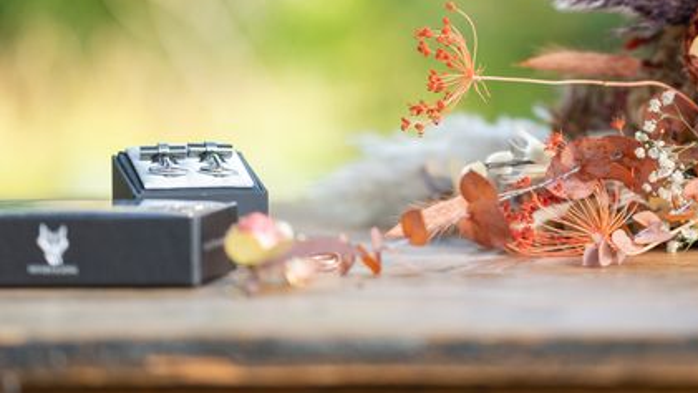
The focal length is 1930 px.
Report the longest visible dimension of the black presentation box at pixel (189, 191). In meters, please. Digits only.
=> 0.077
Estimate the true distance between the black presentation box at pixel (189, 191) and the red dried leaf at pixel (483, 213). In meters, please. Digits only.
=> 0.145
